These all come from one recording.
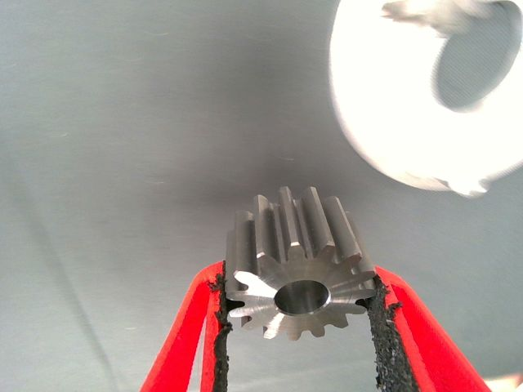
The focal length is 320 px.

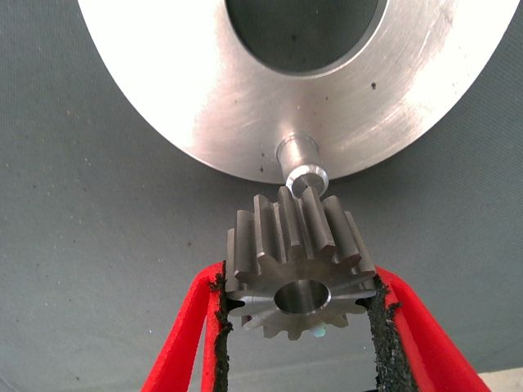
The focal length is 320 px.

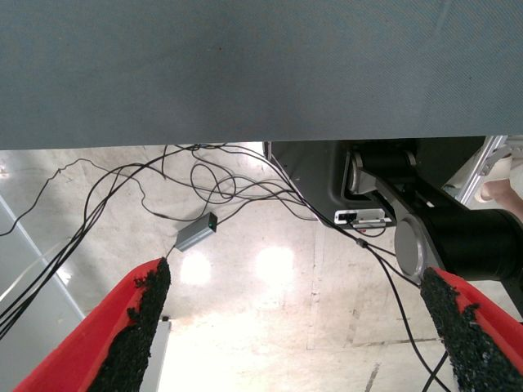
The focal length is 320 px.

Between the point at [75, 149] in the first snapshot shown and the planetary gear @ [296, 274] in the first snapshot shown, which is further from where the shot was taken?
the point at [75, 149] in the first snapshot shown
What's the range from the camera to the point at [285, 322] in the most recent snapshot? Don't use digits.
two hundred ten centimetres
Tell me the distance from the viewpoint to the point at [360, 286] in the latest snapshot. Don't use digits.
one hundred eighty-six centimetres
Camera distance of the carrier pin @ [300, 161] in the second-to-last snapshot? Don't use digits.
eleven centimetres
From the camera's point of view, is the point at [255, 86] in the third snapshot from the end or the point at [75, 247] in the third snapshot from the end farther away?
the point at [75, 247] in the third snapshot from the end
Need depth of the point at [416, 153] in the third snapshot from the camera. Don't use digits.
ninety-one centimetres
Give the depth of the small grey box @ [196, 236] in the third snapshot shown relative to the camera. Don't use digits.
one hundred thirty-nine centimetres
